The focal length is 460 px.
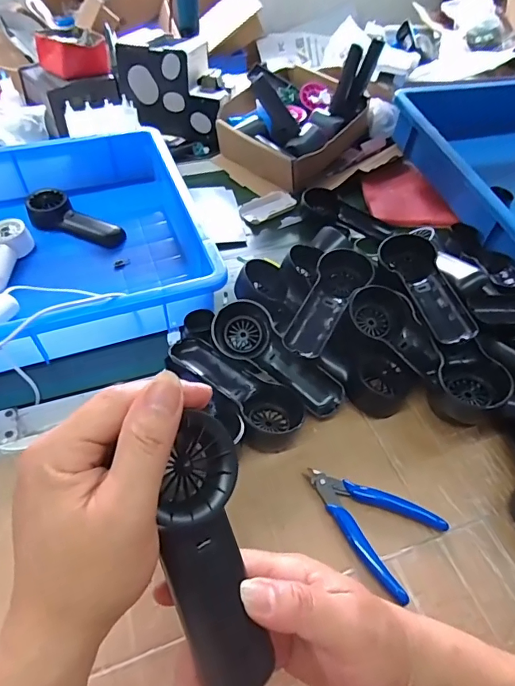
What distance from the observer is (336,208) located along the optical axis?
2.303 feet

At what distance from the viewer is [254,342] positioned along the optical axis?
0.493 m

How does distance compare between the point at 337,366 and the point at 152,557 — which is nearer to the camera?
the point at 152,557

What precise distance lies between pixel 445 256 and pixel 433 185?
26.7 centimetres

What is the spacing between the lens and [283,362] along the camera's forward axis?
0.478 meters

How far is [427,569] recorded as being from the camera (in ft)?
1.236

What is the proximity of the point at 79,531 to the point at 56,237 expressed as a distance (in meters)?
0.570

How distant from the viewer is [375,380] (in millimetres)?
454

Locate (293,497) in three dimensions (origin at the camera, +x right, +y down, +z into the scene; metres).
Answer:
(0.032, 0.136, 0.406)

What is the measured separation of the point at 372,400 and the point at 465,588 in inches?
6.97

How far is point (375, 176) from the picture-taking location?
30.42 inches

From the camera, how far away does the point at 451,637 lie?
0.891 feet

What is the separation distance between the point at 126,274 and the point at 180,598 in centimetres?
46.1

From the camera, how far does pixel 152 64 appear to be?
77.2cm

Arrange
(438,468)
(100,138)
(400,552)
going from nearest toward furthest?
(400,552), (438,468), (100,138)

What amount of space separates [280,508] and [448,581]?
5.73 inches

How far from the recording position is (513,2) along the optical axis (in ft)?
3.307

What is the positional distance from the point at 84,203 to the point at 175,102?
255mm

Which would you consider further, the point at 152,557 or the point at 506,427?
the point at 506,427

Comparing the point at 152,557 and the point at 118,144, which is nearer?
the point at 152,557

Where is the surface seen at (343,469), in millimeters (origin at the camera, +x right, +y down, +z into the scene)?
(80, 118, 427)

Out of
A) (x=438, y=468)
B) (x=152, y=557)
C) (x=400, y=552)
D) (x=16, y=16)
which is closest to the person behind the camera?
(x=152, y=557)

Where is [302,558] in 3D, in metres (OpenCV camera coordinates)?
(0.027, 0.129, 0.274)
